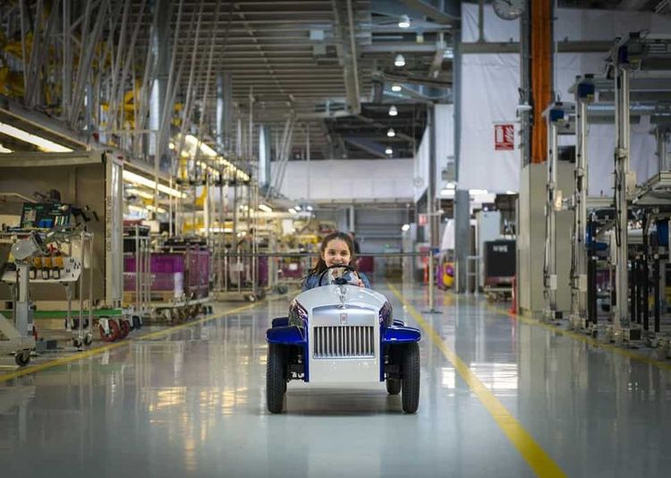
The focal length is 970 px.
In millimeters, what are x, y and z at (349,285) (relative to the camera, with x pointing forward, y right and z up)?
(6793, 97, -324)

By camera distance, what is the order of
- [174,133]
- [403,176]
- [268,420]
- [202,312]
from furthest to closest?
[403,176] → [174,133] → [202,312] → [268,420]

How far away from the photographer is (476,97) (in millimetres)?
25312

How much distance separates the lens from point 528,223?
1816cm

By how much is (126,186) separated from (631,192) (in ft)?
39.6

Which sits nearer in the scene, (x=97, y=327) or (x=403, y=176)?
(x=97, y=327)

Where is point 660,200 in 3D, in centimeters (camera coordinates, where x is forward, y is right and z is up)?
(1156, 389, 45)

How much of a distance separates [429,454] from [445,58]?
93.3 ft

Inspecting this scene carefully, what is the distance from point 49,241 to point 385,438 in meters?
5.77

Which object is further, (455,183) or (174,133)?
(455,183)

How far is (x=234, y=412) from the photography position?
6383 mm

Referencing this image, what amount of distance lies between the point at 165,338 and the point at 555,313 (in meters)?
6.78

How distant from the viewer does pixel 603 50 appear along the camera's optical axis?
2447 cm

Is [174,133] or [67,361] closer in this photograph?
[67,361]

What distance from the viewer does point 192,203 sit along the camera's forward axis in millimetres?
24406

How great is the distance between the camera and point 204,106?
23062 mm

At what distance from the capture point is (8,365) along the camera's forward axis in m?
9.40

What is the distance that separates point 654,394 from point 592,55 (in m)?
18.4

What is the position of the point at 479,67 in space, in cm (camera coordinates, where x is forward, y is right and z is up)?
(2553, 379, 452)

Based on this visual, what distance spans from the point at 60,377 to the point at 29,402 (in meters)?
1.62

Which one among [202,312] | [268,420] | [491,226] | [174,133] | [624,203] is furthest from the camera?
[491,226]

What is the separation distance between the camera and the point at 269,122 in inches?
1609

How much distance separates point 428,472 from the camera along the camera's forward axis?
14.8 feet
